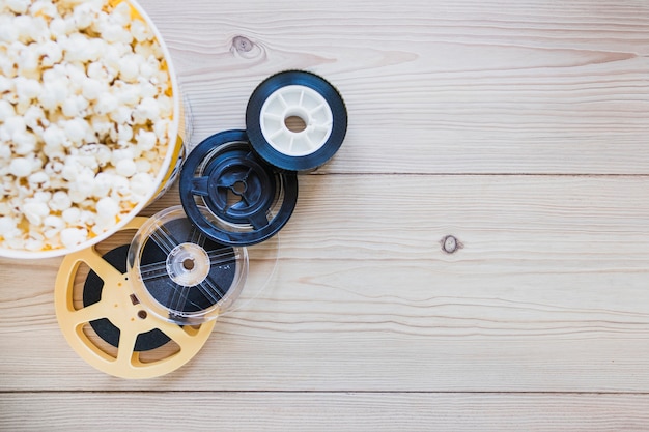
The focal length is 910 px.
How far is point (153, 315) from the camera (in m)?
0.58
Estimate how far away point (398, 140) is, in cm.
59.6
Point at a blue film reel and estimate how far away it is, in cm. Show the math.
Position in the image: (235, 191)
Endpoints: (189, 154), (281, 227)
Size in the image = sqrt((281 - 189)^2 + (227 - 154)^2) = 117 px
True size ≈ 7.4 cm
Depth = focal length * true size / size in the image = 910 * 7.4 / 117 = 57.6 cm
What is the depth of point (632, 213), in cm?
60.7
